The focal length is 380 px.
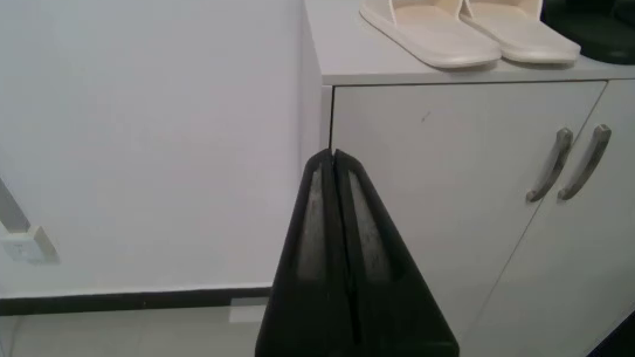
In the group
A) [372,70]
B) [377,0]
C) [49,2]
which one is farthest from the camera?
[49,2]

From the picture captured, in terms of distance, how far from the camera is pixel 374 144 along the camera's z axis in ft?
0.988

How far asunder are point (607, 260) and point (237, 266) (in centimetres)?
57.3

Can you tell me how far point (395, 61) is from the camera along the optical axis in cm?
28.3

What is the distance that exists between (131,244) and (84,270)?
0.126m

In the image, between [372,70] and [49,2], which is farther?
[49,2]

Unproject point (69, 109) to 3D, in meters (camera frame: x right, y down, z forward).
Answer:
(-0.339, -0.094, 0.503)

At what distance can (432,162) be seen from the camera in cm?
32.2

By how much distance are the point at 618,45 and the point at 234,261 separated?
2.092ft

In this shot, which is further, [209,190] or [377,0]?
[209,190]

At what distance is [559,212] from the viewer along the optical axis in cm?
38.7

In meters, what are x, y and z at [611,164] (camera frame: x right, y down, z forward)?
(0.264, -0.013, 0.355)

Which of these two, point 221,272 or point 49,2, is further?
point 221,272

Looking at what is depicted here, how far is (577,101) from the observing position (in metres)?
0.305

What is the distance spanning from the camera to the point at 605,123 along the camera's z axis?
323 millimetres

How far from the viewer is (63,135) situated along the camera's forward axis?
0.524m

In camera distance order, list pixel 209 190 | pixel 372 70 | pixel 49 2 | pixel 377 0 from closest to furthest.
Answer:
pixel 372 70
pixel 377 0
pixel 49 2
pixel 209 190

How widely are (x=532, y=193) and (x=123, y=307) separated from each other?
2.517ft

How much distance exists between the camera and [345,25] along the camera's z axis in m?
0.342

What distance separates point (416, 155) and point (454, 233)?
0.380ft

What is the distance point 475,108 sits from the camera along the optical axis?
0.967ft

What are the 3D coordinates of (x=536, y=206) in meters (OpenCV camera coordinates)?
(0.210, 0.027, 0.376)

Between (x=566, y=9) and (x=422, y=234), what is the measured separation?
242 millimetres
